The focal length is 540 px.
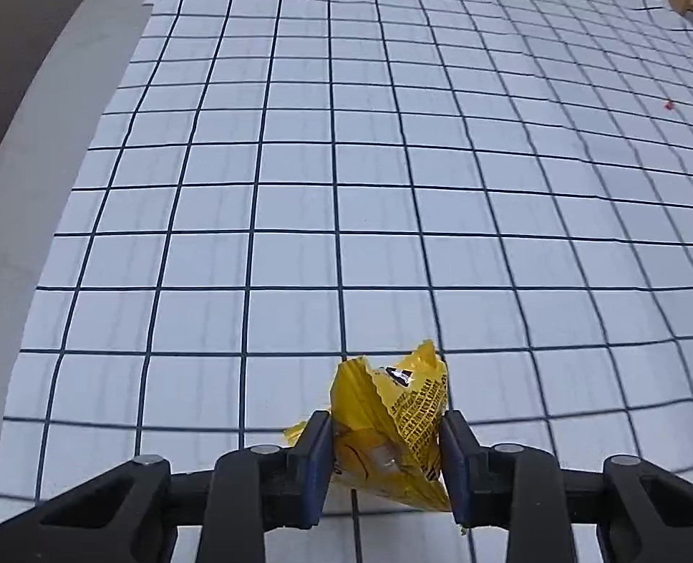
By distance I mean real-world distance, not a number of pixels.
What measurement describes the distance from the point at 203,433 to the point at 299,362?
0.056 m

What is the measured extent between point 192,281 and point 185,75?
203 mm

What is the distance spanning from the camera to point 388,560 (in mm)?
196

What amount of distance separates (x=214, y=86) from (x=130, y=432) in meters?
0.264

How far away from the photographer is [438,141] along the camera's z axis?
35.3 cm

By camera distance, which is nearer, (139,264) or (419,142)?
(139,264)

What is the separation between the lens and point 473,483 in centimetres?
9.6

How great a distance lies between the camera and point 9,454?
0.206 m

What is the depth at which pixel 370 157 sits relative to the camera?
339 mm

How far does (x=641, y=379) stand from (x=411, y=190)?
0.175 metres

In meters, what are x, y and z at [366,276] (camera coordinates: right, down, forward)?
(0.010, -0.003, 0.281)

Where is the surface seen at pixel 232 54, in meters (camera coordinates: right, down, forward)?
(-0.096, -0.186, 0.408)

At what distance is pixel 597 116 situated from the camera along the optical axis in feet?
1.304

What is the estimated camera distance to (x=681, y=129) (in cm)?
40.7

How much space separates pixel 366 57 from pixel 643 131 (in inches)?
9.56

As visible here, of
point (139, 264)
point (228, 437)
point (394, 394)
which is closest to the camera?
point (394, 394)

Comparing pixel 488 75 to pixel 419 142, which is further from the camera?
pixel 488 75

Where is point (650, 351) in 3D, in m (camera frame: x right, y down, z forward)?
(0.169, 0.039, 0.263)

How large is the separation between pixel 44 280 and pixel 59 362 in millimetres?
56

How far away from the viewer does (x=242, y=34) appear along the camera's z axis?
0.429 m

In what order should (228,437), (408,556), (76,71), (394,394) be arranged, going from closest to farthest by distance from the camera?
1. (394,394)
2. (408,556)
3. (228,437)
4. (76,71)

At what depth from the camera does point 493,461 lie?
0.330ft

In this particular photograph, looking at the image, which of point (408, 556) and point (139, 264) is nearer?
point (408, 556)
